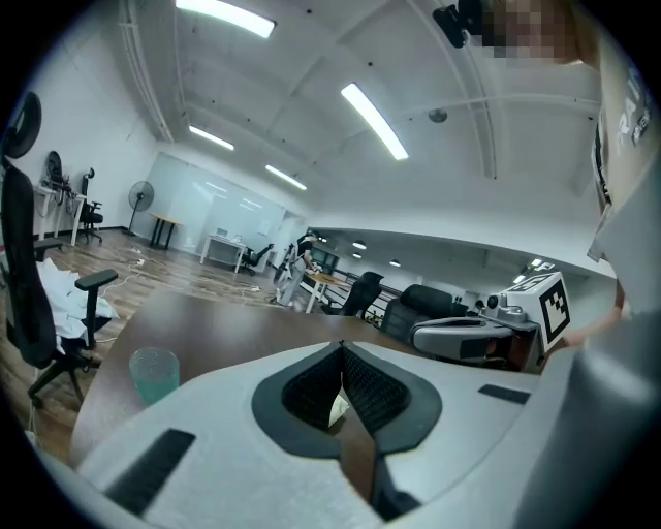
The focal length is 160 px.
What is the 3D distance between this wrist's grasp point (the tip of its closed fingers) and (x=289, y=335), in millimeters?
551

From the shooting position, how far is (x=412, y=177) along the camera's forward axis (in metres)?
2.918

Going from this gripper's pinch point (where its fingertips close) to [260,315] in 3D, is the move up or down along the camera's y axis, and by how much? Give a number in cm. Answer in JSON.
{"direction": "down", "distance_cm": 17.1}

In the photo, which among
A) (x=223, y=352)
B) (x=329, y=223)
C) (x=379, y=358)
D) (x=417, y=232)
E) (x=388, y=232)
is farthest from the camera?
(x=329, y=223)

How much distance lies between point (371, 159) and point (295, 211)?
2.977 m

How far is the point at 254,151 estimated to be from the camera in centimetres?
388.3

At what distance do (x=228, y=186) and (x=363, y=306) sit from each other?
4838 millimetres

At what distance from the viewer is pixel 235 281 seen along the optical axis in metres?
3.036

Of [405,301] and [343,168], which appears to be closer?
[405,301]

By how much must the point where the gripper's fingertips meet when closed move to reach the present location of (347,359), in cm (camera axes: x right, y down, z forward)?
(-0.1, 1.0, -1.4)

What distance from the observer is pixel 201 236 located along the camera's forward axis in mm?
3572

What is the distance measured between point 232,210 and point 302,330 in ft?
15.686

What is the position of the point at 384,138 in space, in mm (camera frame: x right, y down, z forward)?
(614, -1615, 1640)

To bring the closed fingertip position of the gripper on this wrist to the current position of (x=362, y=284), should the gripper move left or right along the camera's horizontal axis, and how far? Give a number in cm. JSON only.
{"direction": "right", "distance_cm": 29.4}

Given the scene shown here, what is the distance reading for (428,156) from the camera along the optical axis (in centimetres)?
236.6

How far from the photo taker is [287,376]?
0.207 feet

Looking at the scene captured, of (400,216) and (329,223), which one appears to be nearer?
(400,216)

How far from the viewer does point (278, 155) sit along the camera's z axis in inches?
151.78

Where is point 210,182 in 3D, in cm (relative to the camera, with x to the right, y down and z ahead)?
(-359.2, -234.6, 342.4)

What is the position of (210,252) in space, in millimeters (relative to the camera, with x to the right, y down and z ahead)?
(-3590, -346, 3731)

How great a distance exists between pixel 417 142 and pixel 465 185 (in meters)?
1.145

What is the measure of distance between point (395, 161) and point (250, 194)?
4.080 metres

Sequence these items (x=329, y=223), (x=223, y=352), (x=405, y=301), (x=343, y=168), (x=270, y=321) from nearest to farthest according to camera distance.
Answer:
(x=223, y=352)
(x=270, y=321)
(x=405, y=301)
(x=343, y=168)
(x=329, y=223)

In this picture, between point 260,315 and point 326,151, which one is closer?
point 260,315

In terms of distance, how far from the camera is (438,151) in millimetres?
2147

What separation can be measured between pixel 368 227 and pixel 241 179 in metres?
3.983

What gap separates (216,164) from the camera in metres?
3.399
